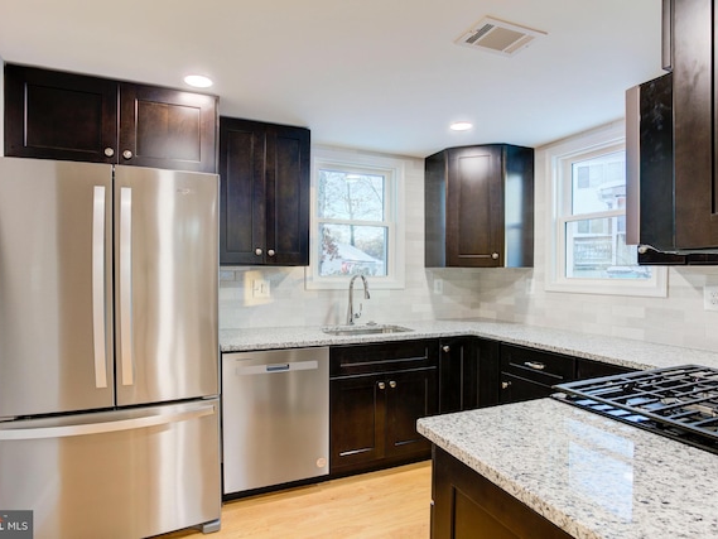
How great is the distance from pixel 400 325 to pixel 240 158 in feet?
5.80

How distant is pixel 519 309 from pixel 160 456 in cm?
272

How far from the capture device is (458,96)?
2.37m

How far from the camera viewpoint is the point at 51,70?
80.5 inches

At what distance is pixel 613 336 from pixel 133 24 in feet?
10.1

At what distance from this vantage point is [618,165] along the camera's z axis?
2849mm

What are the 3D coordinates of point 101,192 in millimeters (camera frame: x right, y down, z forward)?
(-1160, -346, 1918)

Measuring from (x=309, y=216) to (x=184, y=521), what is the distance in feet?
6.42

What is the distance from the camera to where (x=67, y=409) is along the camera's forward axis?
1882 millimetres

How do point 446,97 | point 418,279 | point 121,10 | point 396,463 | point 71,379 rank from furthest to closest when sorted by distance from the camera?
point 418,279 → point 396,463 → point 446,97 → point 71,379 → point 121,10

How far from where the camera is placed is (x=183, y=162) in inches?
90.6

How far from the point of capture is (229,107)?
253 centimetres

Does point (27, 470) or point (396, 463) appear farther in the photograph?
point (396, 463)

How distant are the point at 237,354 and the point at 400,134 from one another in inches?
72.0

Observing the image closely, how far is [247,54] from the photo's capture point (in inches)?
75.3

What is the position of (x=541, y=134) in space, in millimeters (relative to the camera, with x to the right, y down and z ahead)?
(1271, -939, 3033)

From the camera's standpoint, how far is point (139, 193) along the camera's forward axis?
1.98m

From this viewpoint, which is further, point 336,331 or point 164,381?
point 336,331

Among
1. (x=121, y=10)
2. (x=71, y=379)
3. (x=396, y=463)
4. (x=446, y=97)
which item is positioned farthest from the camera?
(x=396, y=463)

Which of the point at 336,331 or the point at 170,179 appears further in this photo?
the point at 336,331

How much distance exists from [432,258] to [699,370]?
2.18 meters

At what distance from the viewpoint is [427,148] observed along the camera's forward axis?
337 cm

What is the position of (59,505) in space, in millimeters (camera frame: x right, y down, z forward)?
(-1325, 1046, 1883)
